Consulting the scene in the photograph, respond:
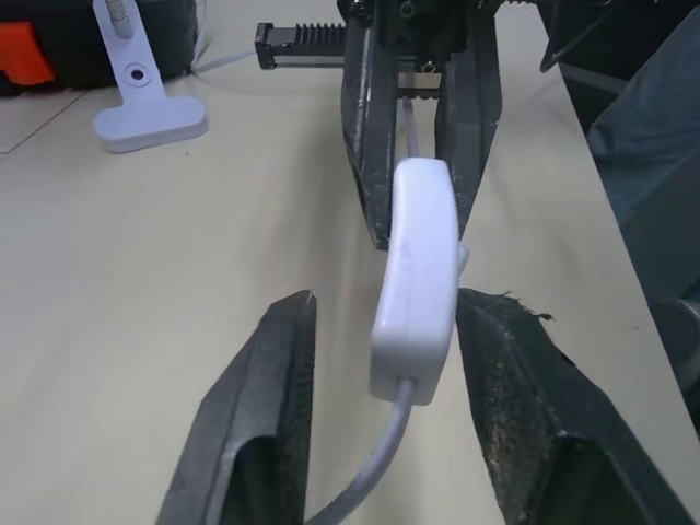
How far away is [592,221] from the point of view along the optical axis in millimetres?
247

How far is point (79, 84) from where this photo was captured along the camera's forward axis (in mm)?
356

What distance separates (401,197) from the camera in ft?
0.293

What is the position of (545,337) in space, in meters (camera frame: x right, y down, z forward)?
(0.033, 0.012, 0.073)

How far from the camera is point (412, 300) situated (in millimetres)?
74

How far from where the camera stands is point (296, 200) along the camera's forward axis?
0.256 metres

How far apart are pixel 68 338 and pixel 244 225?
101 mm

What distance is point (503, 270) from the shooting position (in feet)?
0.718

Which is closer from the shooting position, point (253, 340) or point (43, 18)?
point (253, 340)

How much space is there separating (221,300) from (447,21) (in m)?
0.151

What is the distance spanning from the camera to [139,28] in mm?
321

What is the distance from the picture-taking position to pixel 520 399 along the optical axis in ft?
0.220

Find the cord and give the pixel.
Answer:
(378, 466)

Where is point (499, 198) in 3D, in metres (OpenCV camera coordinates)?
(0.090, -0.040, 0.259)

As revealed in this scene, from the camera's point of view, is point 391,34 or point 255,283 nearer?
point 391,34

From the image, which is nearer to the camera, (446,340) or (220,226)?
(446,340)

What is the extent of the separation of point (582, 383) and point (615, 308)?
167mm

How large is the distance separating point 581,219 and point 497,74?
6.32 inches
